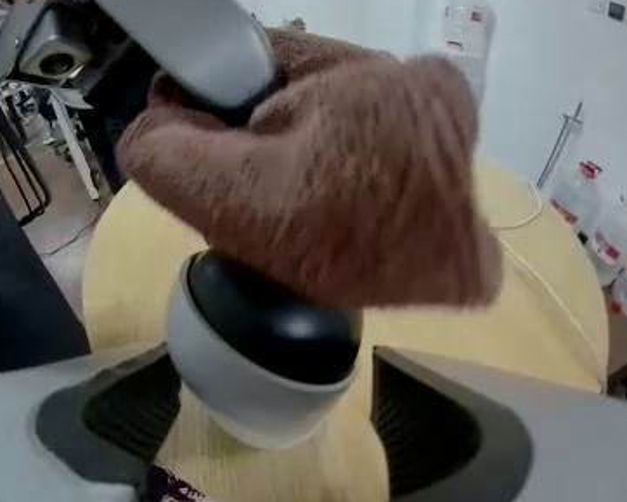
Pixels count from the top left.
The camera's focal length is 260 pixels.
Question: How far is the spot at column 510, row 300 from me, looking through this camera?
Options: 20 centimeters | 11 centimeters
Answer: 20 centimeters

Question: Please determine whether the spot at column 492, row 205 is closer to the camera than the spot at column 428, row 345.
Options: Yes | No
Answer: No

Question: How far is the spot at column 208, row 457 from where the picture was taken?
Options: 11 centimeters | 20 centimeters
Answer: 11 centimeters

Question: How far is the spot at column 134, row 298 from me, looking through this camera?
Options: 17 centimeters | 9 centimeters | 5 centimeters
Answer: 17 centimeters

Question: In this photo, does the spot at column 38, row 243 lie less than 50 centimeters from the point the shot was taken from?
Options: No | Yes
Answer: No

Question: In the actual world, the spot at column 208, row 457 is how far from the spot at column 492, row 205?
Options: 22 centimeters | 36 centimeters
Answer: 36 centimeters

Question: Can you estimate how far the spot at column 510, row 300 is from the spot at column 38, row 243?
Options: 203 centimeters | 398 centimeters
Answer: 203 centimeters

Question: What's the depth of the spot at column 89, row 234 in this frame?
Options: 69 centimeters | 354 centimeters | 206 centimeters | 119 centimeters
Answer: 119 centimeters

